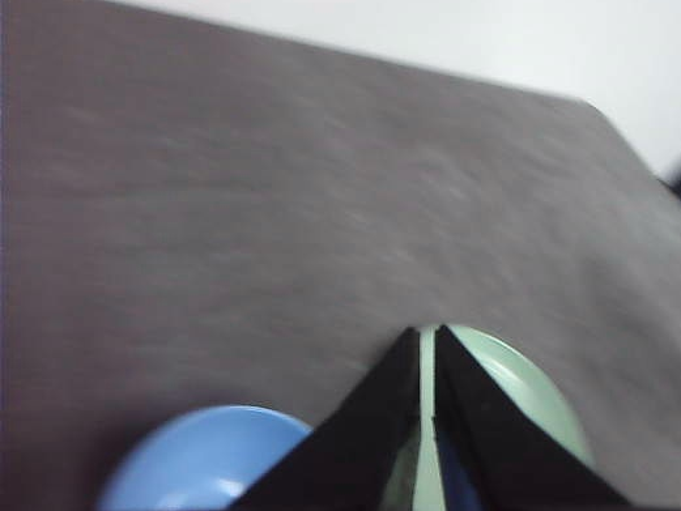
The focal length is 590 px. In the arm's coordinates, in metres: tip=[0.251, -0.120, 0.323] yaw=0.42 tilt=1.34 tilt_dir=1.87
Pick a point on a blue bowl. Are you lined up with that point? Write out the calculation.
Blue bowl: pixel (201, 459)
Spot straight below the gripper: below the picture
Offset right in the picture ≈ -0.015 m
Offset up in the picture ≈ 0.118 m
Picture right, in the arm's axes = (cos(yaw), sin(yaw)) = (cos(0.42), sin(0.42)) = (0.913, 0.408)
Picture up, in the arm's axes = (-sin(yaw), cos(yaw)) = (-0.408, 0.913)
Move = offset right · picture right + offset up · picture up = -0.015 · (0.913, 0.408) + 0.118 · (-0.408, 0.913) = (-0.062, 0.102) m
New position = tip + move = (0.251, -0.120) + (-0.062, 0.102) = (0.189, -0.018) m
Distance to move = √((-0.062)² + 0.102²) = 0.119 m
Lined up (within 0.02 m)? 0.119 ≥ 0.02, so no
